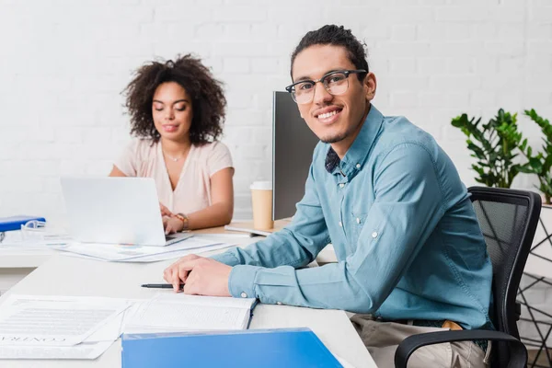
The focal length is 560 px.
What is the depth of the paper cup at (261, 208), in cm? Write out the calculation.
Edges: (260, 180), (264, 230)
True size across the view: about 16.2 cm
Size in the image = sqrt((264 - 260)^2 + (230 - 180)^2) = 50 px
Distance = focal length * true size / size in the image = 560 * 16.2 / 50 = 181.4 cm
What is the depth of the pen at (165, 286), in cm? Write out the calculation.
Edges: (140, 285), (183, 286)
True size across the view: about 8.7 cm
Size in the image = sqrt((183 - 140)^2 + (286 - 285)^2) = 43 px
Distance = focal length * true size / size in the image = 560 * 8.7 / 43 = 113.3 cm
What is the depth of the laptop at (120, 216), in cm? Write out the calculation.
Edges: (65, 211), (160, 211)
True size across the view: about 25.4 cm
Size in the image = 160 - 65 = 95 px
Distance = focal length * true size / size in the image = 560 * 25.4 / 95 = 149.7 cm
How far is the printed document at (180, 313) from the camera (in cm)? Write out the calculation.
Edges: (125, 314), (252, 310)
True size across the view: about 21.0 cm
Size in the image = sqrt((252 - 125)^2 + (314 - 310)^2) = 127 px
Distance = focal length * true size / size in the image = 560 * 21.0 / 127 = 92.6 cm
